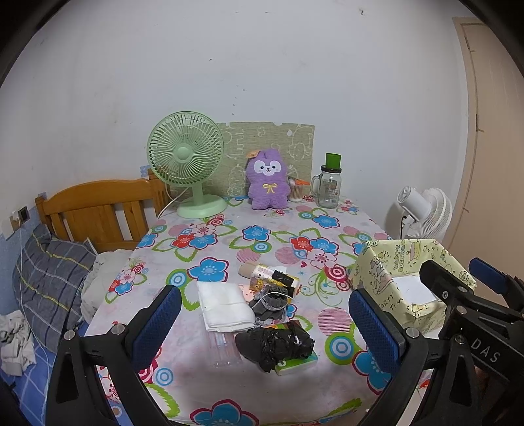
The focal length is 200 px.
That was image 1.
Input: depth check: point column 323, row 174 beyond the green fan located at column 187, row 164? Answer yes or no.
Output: yes
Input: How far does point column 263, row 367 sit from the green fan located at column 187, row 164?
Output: 18.9 inches
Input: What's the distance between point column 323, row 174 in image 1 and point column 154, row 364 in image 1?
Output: 26.4 inches
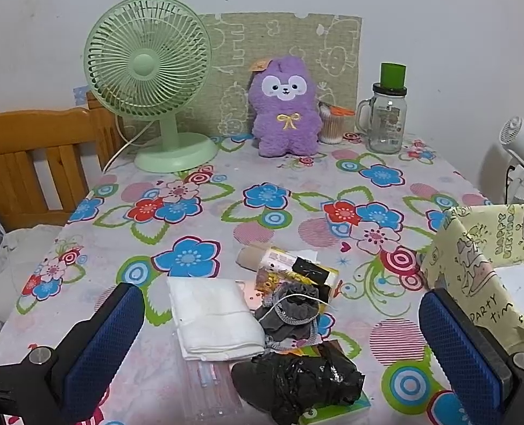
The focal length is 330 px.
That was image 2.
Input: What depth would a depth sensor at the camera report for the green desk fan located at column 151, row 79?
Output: 18.5 inches
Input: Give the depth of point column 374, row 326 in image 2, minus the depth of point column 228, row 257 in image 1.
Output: -5.2 inches
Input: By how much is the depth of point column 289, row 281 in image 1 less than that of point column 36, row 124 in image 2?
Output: 14.5 inches
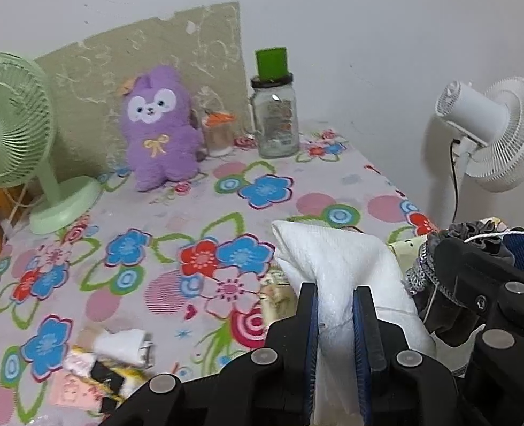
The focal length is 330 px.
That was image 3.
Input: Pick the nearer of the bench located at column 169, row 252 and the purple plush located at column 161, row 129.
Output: the bench
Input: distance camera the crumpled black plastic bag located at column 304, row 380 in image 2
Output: 7.7 inches
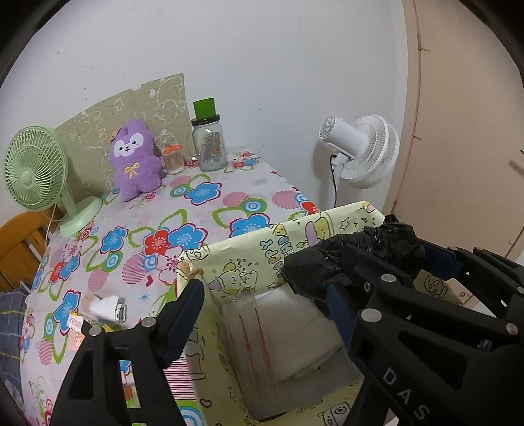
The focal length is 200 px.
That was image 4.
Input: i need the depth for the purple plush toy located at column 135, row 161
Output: 15.8 inches
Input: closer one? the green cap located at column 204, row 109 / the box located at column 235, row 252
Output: the box
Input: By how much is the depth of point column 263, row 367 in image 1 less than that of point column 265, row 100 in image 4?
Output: 14.3 inches
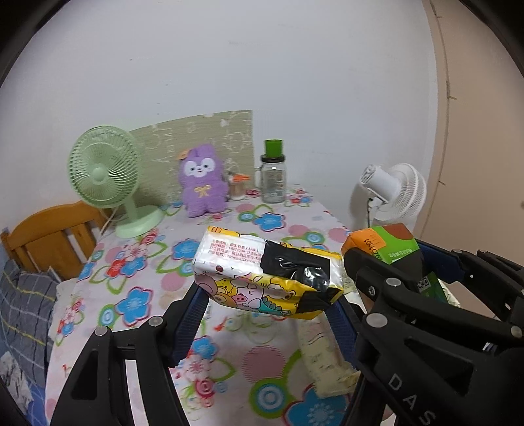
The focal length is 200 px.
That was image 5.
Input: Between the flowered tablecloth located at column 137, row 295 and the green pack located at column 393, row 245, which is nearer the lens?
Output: the green pack
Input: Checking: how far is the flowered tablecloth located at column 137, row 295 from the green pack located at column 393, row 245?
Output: 15.9 inches
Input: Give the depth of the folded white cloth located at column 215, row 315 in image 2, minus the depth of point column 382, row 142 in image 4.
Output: -9.3 inches
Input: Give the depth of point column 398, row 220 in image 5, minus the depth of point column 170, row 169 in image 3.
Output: 3.6 inches
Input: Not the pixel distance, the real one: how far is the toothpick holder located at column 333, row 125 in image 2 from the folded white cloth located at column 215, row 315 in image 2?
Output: 20.7 inches
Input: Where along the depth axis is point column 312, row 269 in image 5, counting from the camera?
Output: 3.6 inches
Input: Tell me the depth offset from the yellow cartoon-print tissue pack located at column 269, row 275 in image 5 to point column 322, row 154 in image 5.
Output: 24.7 inches
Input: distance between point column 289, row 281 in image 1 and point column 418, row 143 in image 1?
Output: 38.1 inches
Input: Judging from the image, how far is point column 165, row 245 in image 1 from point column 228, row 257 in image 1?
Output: 6.9 inches
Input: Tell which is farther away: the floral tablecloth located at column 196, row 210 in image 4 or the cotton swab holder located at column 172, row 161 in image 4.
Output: the cotton swab holder
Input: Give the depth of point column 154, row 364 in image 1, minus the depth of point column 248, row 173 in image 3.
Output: -13.3 inches
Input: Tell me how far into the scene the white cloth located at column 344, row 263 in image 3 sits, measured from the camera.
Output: 5.0 inches
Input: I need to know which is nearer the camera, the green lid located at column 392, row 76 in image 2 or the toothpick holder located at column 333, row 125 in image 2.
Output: the green lid
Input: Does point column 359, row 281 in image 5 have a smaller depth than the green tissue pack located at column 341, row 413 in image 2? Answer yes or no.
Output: yes
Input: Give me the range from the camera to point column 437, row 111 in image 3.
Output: 24.7 inches
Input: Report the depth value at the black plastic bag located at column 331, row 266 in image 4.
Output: 4.9 inches
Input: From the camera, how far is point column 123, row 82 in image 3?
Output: 22.7 inches
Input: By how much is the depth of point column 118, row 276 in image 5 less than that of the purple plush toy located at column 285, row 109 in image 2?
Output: 10.1 inches
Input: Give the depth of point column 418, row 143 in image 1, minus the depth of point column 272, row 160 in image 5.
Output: 6.7 inches
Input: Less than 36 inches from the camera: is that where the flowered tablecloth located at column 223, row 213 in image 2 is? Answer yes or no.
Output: yes
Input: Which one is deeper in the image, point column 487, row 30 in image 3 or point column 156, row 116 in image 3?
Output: point column 487, row 30 in image 3
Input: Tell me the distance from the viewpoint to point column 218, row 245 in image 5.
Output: 3.6 inches
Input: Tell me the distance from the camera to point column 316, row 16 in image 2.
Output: 24.6 inches
